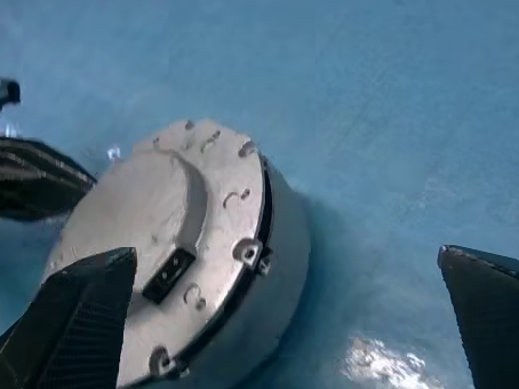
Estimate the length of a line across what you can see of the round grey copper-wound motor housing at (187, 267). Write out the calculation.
Actual size ≈ 8.3 cm
Opposite edges: (110, 169), (260, 361)
Apparent size = √((260 - 110)² + (361 - 169)²) = 244 px
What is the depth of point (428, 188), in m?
0.162
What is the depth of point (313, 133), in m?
0.200
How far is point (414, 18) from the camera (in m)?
0.204
